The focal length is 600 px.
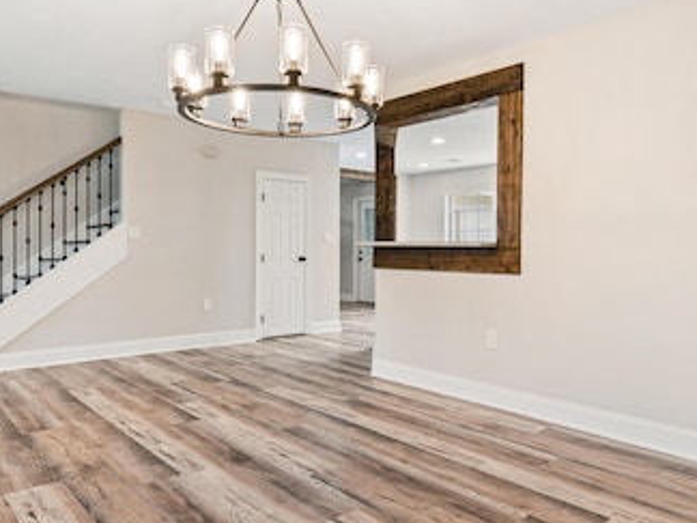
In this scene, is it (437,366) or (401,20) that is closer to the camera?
(401,20)

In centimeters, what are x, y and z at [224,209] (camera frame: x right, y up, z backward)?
(-137, 58, -674)

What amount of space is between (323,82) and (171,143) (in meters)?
2.14

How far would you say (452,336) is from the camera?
4.53 meters

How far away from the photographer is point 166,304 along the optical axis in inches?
250

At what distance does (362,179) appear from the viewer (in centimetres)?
1012

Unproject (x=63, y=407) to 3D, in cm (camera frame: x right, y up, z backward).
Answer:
(-192, -98, -416)

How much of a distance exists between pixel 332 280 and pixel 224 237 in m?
1.65

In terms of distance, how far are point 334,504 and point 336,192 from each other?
5.47 meters

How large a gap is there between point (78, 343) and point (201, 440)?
2.91 m

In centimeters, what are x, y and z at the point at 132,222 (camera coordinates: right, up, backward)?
(-217, 40, -609)

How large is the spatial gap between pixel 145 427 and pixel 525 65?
336 centimetres

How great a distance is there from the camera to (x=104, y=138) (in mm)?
6747

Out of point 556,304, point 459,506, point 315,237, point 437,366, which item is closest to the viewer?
point 459,506

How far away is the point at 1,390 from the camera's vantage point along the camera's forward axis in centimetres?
464

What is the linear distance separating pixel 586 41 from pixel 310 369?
135 inches

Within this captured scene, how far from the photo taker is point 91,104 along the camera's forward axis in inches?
234

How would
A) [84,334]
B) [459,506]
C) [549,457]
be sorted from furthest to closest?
[84,334] > [549,457] > [459,506]

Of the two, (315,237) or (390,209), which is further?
(315,237)

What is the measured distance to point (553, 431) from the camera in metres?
3.65

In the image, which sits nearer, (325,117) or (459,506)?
(459,506)

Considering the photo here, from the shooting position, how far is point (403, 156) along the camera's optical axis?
8.71 metres

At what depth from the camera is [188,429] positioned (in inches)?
144
